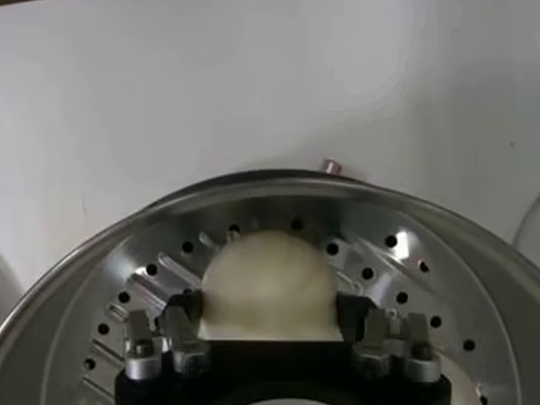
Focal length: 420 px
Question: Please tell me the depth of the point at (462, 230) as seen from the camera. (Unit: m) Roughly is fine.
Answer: I'd say 0.17 m.

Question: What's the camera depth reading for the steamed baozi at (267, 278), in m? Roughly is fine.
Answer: Its depth is about 0.22 m.

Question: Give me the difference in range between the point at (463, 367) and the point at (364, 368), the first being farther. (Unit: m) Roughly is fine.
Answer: The point at (463, 367) is 0.10 m farther back.

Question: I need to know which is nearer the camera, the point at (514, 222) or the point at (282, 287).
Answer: That would be the point at (282, 287).

